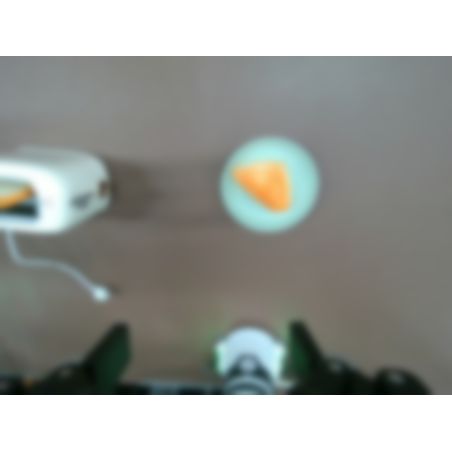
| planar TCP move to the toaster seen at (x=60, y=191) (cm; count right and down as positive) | (-28.7, -7.3) |
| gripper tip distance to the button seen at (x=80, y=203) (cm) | 43.7 |
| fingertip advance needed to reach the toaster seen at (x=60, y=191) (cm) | 32.8 |
